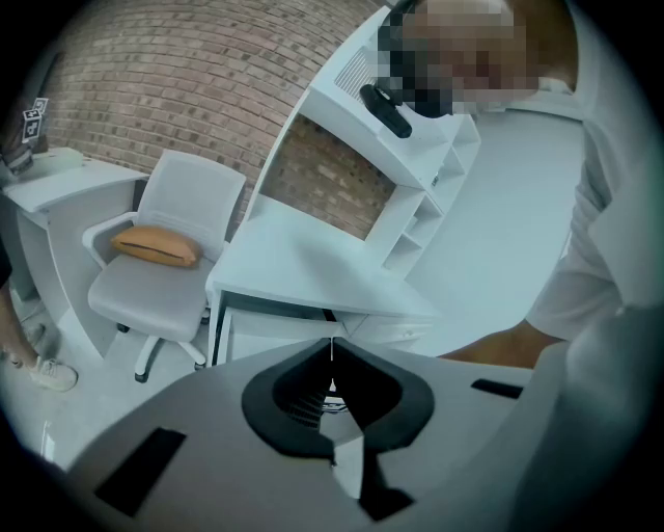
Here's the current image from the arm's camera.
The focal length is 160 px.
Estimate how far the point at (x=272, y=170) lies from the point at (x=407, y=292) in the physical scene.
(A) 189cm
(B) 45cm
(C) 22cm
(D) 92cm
(D) 92cm
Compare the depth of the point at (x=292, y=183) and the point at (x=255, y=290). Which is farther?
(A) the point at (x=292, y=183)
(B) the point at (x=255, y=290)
(A) the point at (x=292, y=183)
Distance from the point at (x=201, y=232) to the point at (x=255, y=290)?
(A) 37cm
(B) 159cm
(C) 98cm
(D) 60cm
(D) 60cm
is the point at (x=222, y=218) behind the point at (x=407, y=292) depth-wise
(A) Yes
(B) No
(B) No
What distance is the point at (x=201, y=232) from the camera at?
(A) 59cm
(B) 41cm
(A) 59cm
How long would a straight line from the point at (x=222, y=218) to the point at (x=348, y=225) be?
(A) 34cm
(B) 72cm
(B) 72cm
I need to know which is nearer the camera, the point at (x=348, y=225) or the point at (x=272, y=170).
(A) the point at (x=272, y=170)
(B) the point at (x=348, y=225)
(A) the point at (x=272, y=170)
